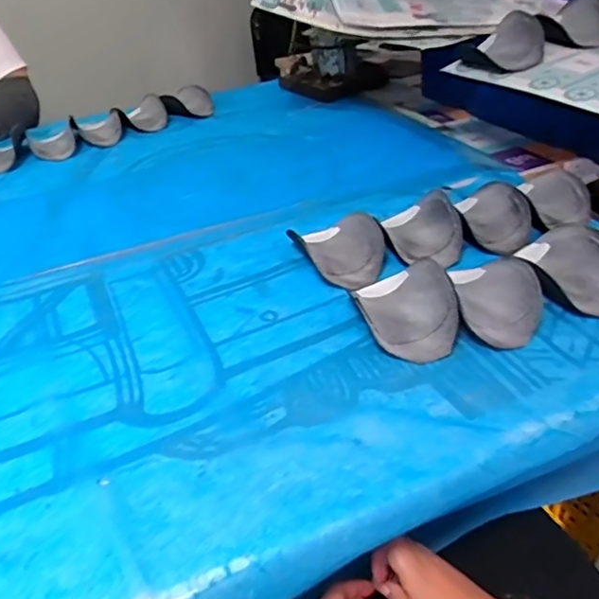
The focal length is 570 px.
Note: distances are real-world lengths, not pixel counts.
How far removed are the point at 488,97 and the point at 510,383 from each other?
0.731m

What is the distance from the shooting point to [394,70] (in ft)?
5.115

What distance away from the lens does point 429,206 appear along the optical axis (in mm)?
791

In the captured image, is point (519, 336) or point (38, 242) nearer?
point (519, 336)

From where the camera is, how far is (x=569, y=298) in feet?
2.096

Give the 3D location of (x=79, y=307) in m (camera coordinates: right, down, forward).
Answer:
(-0.274, 0.009, 0.709)

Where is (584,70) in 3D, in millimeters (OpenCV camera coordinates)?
(412, -332, 821)

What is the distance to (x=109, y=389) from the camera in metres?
0.588

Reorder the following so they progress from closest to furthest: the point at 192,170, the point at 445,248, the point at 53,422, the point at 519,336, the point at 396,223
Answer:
the point at 53,422
the point at 519,336
the point at 445,248
the point at 396,223
the point at 192,170

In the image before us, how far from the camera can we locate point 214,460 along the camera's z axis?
50.2 cm

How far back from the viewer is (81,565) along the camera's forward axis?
0.428 metres

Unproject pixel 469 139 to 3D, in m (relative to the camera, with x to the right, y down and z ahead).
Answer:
(0.323, -0.304, 1.079)

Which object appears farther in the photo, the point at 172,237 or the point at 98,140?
the point at 98,140

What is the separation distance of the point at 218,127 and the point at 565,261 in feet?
2.801

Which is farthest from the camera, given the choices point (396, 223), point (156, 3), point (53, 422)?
point (156, 3)

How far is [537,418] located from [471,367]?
0.083 meters

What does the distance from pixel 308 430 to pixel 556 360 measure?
0.262 meters

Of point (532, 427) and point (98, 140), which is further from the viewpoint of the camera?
point (98, 140)

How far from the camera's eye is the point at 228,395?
0.561m

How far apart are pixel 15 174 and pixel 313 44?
2.371ft

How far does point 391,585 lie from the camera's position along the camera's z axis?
0.505 m

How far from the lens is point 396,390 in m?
0.556

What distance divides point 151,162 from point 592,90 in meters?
0.774
